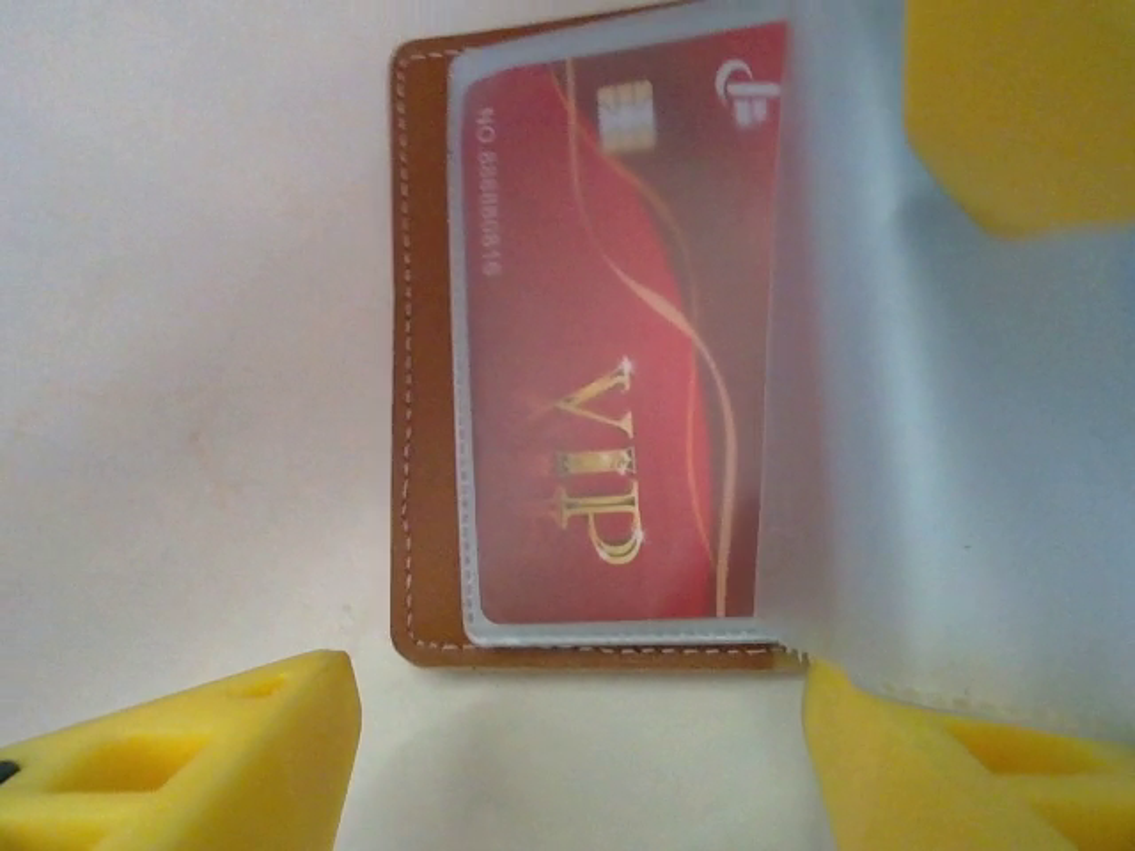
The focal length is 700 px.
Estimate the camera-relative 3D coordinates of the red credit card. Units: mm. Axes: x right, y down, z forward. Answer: (8, -39, 106)
